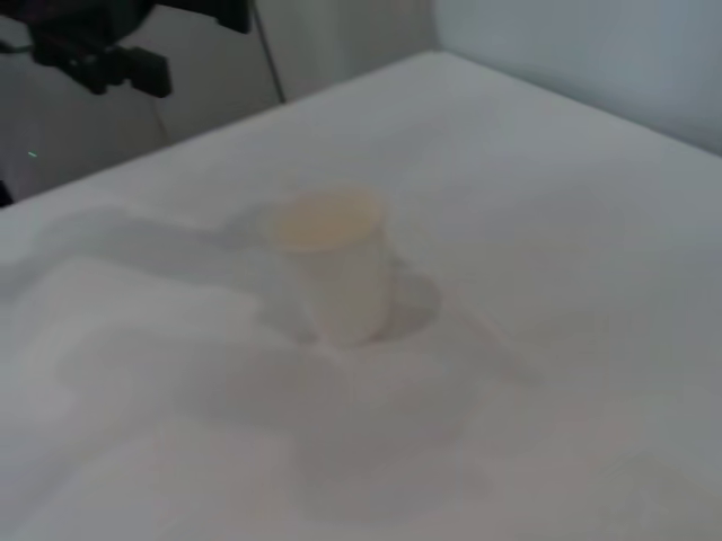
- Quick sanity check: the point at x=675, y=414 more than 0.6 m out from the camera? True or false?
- false
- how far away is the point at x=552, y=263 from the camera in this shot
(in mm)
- about 447 mm
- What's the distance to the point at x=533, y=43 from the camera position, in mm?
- about 659 mm
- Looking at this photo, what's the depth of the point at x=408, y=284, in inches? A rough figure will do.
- about 18 in
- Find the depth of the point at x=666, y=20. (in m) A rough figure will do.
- about 0.51 m
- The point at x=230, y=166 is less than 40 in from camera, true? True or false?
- true
